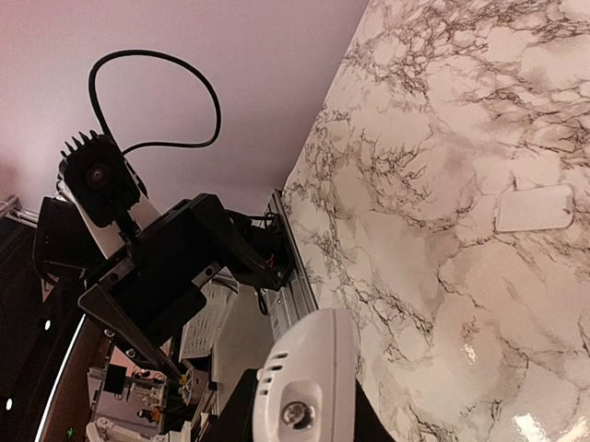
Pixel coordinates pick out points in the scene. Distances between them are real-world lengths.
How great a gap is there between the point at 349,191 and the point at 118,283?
1.034 feet

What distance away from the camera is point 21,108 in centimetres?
57.5

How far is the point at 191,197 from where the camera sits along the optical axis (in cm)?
76.7

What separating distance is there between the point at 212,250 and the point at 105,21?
668 mm

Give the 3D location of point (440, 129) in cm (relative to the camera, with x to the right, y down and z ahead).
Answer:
(14.9, -8.8, 27.9)

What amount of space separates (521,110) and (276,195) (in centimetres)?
61.4

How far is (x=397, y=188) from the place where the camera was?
0.32 metres

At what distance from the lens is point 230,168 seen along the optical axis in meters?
0.75

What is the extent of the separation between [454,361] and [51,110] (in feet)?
2.92

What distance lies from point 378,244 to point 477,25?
26.1 centimetres

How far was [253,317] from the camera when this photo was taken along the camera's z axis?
64.8 cm

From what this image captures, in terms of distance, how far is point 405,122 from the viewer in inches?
13.36

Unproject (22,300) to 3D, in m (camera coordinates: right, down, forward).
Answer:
(-3.618, 1.118, 3.180)

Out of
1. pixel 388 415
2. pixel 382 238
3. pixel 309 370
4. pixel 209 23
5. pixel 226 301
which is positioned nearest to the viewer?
pixel 309 370

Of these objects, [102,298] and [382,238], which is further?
[382,238]

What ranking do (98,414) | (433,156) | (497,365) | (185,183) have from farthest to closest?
(98,414) > (185,183) > (433,156) > (497,365)

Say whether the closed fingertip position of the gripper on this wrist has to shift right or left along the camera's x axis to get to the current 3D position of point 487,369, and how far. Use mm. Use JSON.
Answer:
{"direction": "right", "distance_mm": 127}

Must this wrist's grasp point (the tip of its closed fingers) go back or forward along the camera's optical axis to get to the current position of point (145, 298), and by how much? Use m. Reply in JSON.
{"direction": "forward", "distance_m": 0.110}

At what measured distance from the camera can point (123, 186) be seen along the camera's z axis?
7.01 inches

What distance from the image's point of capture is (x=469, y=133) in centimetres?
23.9

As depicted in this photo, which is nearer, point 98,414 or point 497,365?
point 497,365

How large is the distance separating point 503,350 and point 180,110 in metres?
0.72

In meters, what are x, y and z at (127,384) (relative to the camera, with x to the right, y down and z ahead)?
(-1.663, 1.722, 2.704)

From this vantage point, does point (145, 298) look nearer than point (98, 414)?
Yes

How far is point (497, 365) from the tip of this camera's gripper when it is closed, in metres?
0.15

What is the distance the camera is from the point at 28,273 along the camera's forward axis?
327.1cm

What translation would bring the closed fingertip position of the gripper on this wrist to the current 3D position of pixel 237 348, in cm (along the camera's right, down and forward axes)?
(-12.0, 25.3, 60.3)
